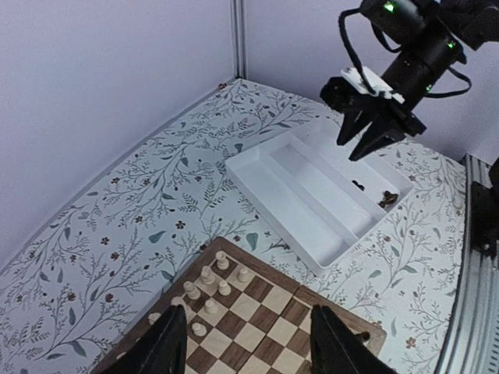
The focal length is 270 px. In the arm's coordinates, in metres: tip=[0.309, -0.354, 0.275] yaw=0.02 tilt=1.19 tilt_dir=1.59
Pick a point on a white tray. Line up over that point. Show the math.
White tray: pixel (297, 175)
Spot straight below the gripper: (250, 361)
Error right in the image ≈ 0.092 m
Error up in the image ≈ 0.325 m
Image right, in the arm's axes = (cos(yaw), sin(yaw)) = (cos(0.02), sin(0.02)) = (1.000, 0.020)
Image up, in the arm's axes = (-sin(yaw), cos(yaw)) = (-0.020, 1.000)
Move = error right × image right + error up × image up = 0.092 × (1.000, 0.020) + 0.325 × (-0.020, 1.000) = (0.085, 0.327) m
New position = tip + move = (0.309, -0.354) + (0.085, 0.327) = (0.394, -0.027) m
Distance to move = √(0.085² + 0.327²) = 0.338 m
Already lined up (within 0.02 m)? 0.338 ≥ 0.02, so no
